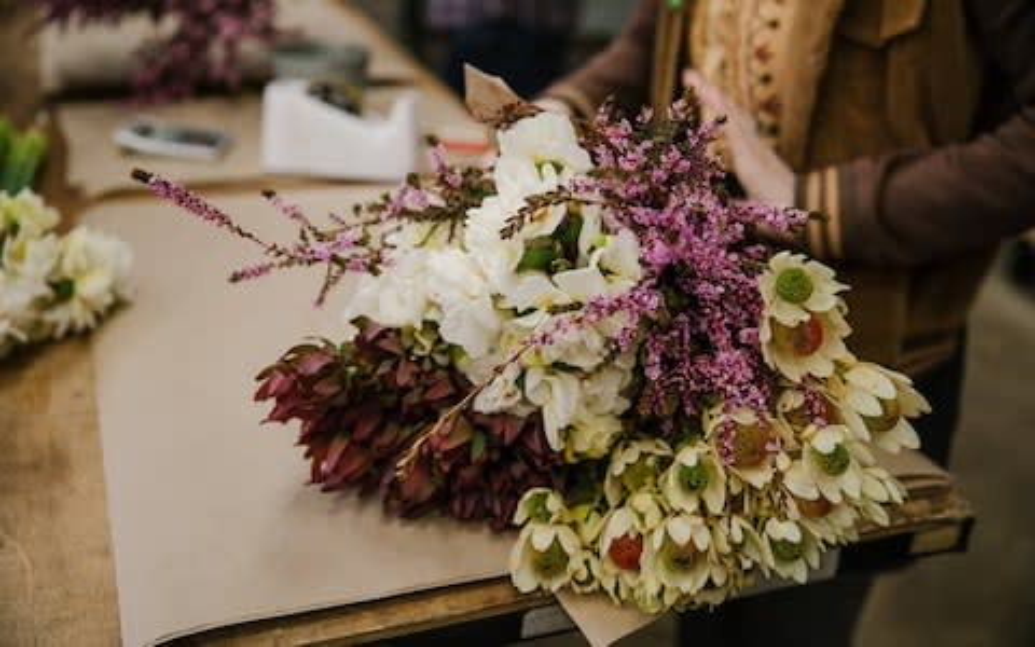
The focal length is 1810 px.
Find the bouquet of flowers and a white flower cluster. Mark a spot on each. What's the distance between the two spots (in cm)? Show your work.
Bouquet of flowers: pixel (589, 365), depth ≈ 125.1 cm
White flower cluster: pixel (736, 473), depth ≈ 124.3 cm
Offset in the image plane ≈ 12.4 cm
Depth offset = 125.1 − 124.3 = 0.8 cm
Distance = √(offset in the image plane² + depth offset²) = √(12.4² + 0.8²) = 12.4 cm
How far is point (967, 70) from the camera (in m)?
1.554
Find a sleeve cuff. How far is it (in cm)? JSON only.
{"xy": [822, 212], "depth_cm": 157.0}
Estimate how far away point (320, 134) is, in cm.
204.9
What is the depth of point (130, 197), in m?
1.911
